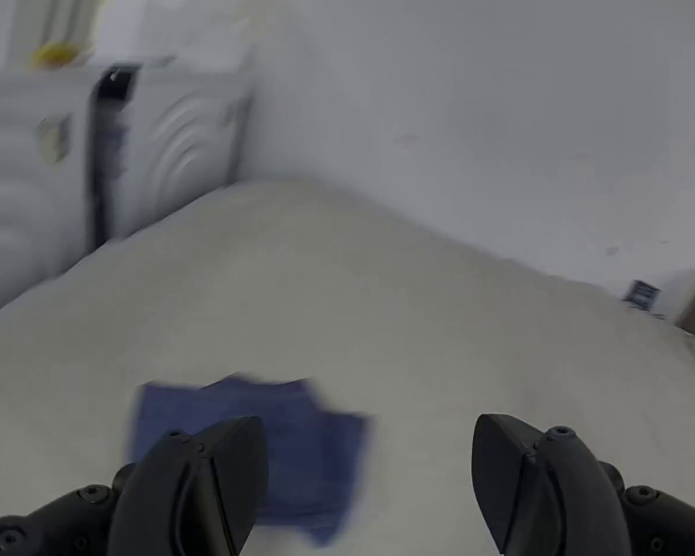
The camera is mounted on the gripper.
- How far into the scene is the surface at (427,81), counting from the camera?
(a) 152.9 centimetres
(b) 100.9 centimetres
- b
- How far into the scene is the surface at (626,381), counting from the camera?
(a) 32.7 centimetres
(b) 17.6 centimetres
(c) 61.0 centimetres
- c
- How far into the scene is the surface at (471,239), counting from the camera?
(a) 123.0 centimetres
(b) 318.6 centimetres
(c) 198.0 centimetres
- a
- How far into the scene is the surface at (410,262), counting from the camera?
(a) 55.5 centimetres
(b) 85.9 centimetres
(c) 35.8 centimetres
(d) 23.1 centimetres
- b
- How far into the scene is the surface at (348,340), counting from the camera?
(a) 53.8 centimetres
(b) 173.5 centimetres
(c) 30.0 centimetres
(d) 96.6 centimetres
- a
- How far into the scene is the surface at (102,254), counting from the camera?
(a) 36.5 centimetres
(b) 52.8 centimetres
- b
